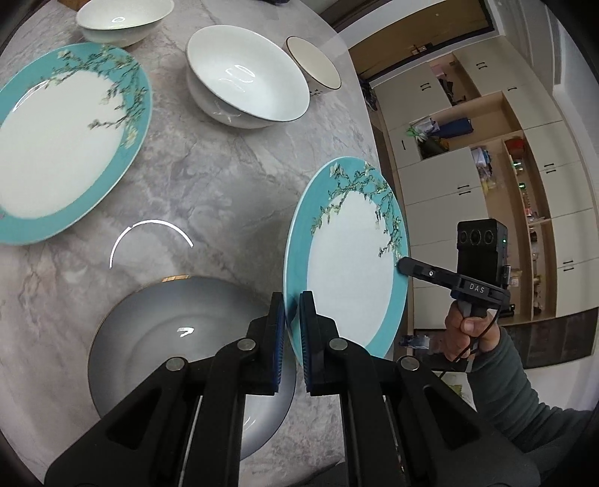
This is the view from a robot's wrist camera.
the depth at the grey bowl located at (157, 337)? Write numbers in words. thirteen centimetres
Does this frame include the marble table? yes
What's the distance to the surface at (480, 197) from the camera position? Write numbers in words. one hundred ninety-eight centimetres
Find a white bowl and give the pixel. (247, 75)
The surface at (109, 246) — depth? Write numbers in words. twelve centimetres
